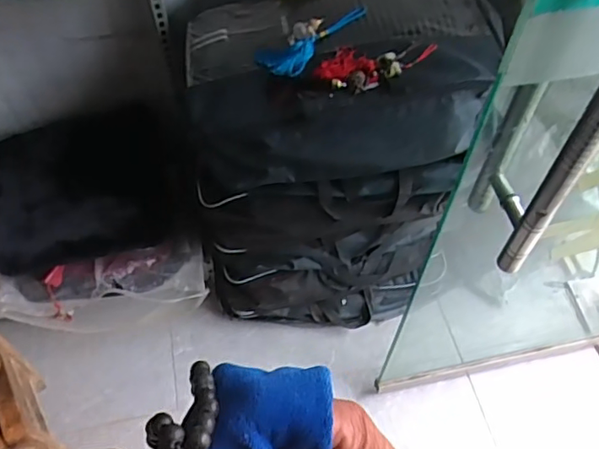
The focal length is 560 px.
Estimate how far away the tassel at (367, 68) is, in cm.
110.0
